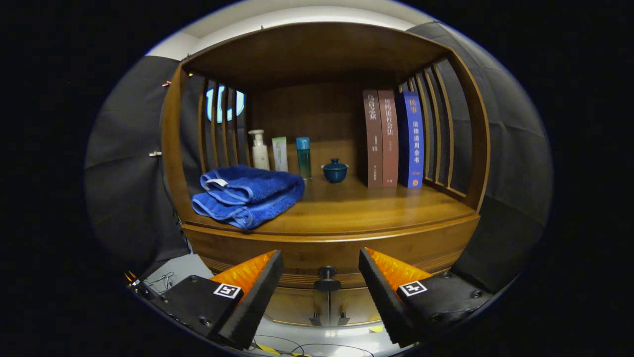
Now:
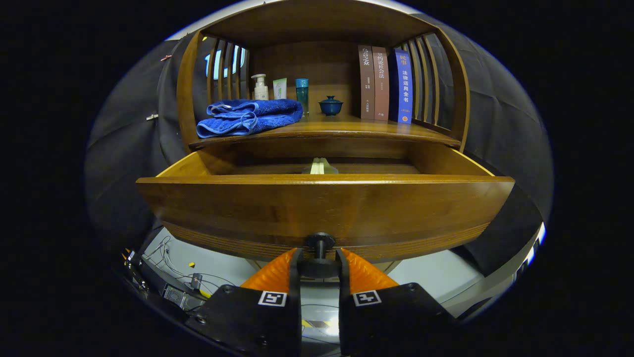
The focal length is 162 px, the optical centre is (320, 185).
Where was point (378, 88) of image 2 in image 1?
[386, 148]
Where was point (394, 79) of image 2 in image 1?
[403, 132]
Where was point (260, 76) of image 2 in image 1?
[258, 133]
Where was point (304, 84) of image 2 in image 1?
[306, 145]
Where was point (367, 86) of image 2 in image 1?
[374, 147]
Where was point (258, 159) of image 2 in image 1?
hidden
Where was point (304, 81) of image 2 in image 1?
[305, 141]
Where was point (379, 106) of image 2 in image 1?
[388, 171]
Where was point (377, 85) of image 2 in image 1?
[385, 144]
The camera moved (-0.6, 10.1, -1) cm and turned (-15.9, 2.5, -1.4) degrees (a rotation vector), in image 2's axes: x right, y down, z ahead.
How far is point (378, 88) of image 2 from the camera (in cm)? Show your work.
Same point in image 1: (386, 148)
Lens distortion: too large to triangulate
Estimated depth ~ 31.9 cm
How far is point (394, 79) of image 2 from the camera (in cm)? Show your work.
Same point in image 1: (403, 132)
Lens distortion: too large to triangulate
Estimated depth ~ 30.0 cm
